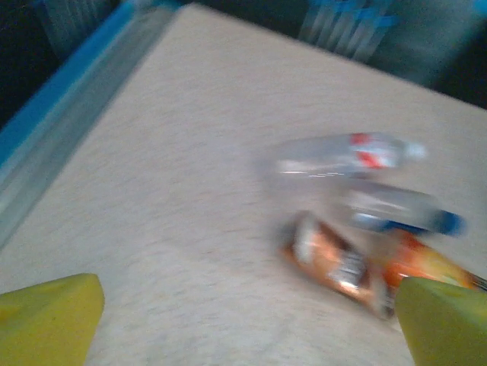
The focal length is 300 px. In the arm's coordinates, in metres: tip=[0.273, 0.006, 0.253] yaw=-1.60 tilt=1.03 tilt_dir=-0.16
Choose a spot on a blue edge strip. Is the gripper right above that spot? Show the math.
Blue edge strip: pixel (23, 123)
Spot straight below the gripper: (196, 337)
Gap right in the picture ~ -0.258 m
Gap up in the picture ~ 0.251 m
Picture right, in the arm's axes = (cos(yaw), sin(yaw)) = (cos(-1.60), sin(-1.60)) = (-0.029, -1.000)
Picture up, in the arm's axes = (-sin(yaw), cos(yaw)) = (1.000, -0.029)
Move = gap right * picture right + gap up * picture up = -0.258 * (-0.029, -1.000) + 0.251 * (1.000, -0.029) = (0.258, 0.251) m
New position = tip + move = (0.273, 0.006) + (0.258, 0.251) = (0.531, 0.257) m
Length of the move = sqrt(0.258**2 + 0.251**2) = 0.360 m
Lined up (within 0.02 m)? 0.360 >= 0.02, so no
